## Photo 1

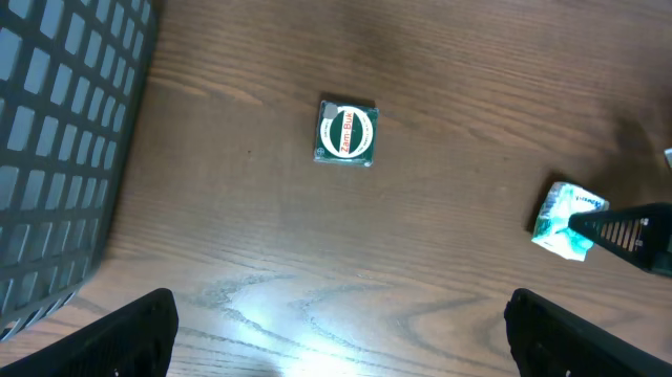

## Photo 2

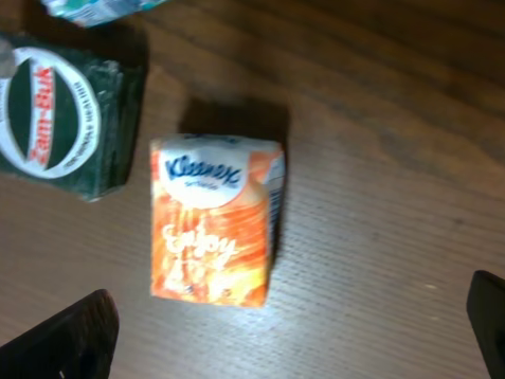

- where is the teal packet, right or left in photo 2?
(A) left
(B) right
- A
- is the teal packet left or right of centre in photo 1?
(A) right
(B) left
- A
